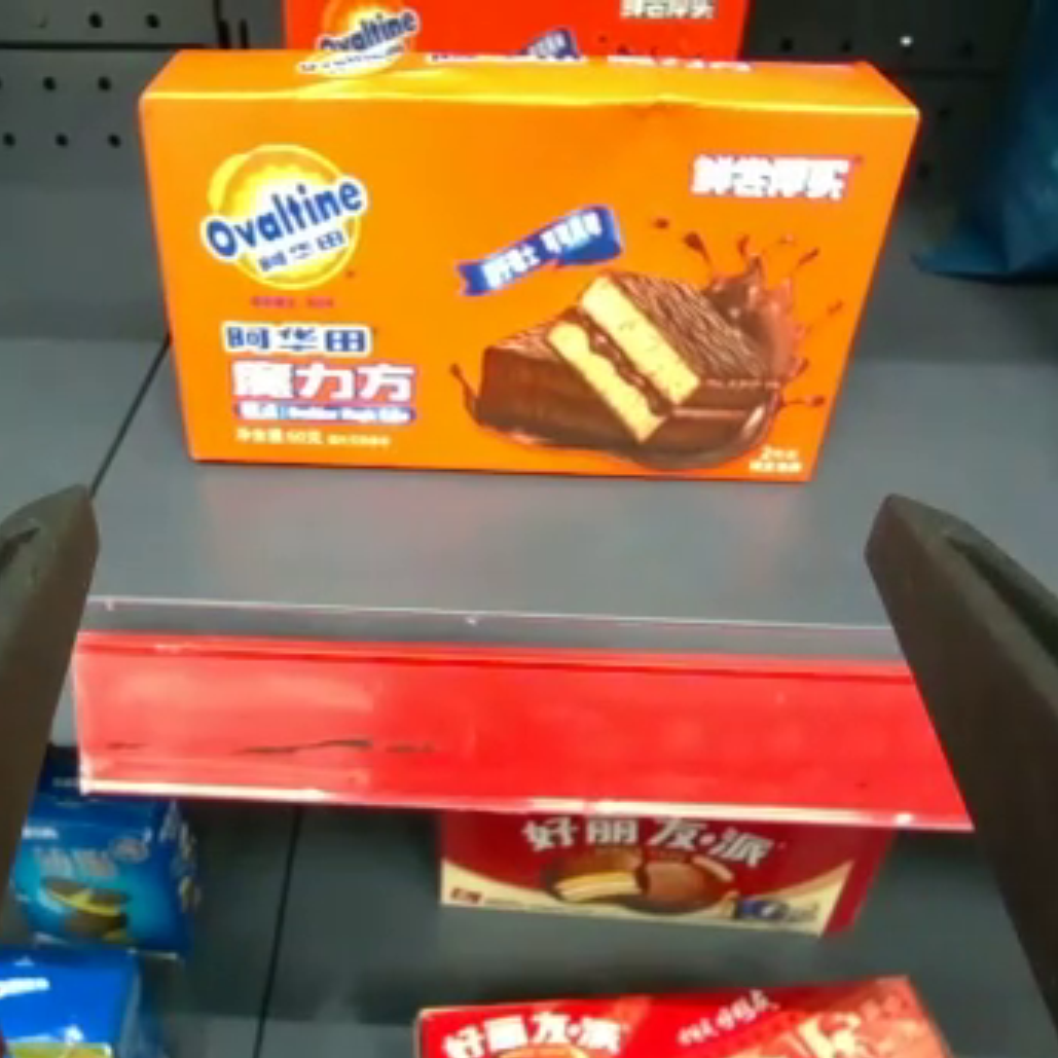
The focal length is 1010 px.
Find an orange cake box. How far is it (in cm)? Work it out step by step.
Position in the image: (522, 263)
Opposite edges: (159, 251), (872, 274)
Size in the image = √((872 - 159)² + (274 - 251)²) = 713 px
Actual size ≈ 21.0 cm
Depth = focal length × actual size / size in the image = 1010 × 21.0 / 713 = 29.7 cm
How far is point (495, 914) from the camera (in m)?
0.698
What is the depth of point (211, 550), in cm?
29.8
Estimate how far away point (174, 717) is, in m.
0.284
